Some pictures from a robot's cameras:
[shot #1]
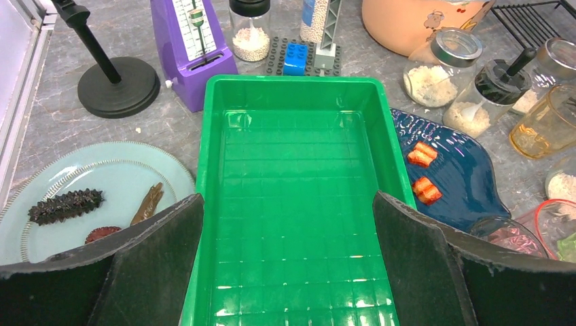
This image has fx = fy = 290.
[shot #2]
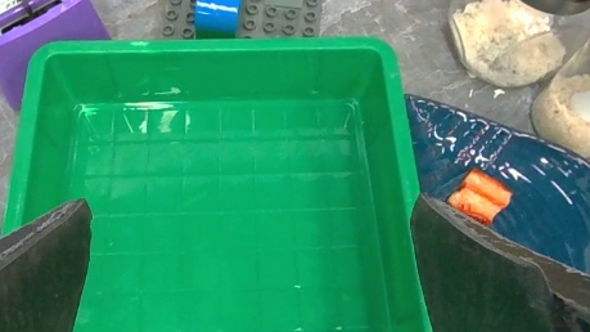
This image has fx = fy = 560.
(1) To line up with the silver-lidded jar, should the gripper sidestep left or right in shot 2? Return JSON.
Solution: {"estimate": "right"}
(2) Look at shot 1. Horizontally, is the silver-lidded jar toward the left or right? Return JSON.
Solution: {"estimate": "right"}
